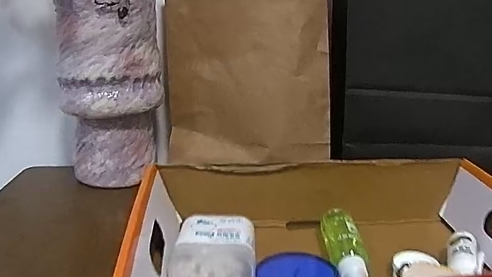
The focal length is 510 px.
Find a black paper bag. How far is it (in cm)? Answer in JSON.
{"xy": [435, 45], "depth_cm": 54.3}
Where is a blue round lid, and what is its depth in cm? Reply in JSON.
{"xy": [293, 269], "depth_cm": 40.6}
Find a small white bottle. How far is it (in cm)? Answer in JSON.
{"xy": [462, 249], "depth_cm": 39.8}
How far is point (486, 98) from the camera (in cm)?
55.3
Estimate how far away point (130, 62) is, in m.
0.575
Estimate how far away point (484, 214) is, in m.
0.435
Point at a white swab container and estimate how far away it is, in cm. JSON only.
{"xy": [215, 252], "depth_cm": 38.4}
